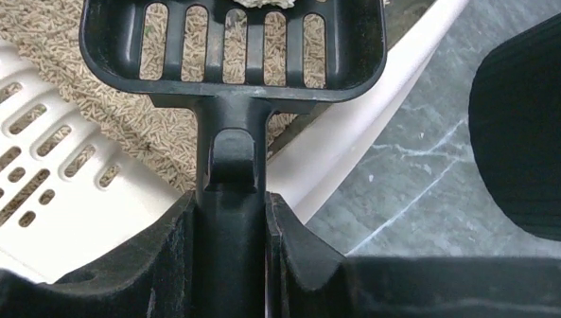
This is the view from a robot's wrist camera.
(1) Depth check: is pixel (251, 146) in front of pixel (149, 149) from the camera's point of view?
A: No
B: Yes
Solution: B
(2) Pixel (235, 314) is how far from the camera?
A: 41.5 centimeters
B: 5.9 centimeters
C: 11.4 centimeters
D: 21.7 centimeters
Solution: C
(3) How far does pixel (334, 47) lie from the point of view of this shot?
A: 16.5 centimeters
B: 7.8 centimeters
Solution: A
